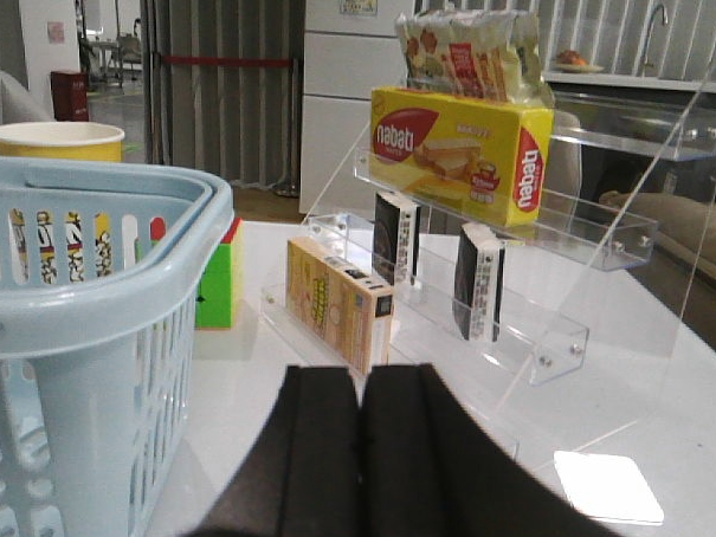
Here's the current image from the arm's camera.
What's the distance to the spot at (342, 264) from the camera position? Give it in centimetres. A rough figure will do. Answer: 53 cm
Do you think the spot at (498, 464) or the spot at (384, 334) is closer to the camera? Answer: the spot at (498, 464)
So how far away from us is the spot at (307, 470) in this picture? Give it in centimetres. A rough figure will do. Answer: 8 cm
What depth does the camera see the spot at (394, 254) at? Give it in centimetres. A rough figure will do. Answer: 51 cm
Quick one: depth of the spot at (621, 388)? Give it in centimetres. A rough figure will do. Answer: 54 cm
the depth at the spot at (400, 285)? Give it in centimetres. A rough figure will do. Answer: 51 cm
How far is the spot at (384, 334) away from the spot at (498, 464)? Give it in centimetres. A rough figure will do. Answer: 41 cm
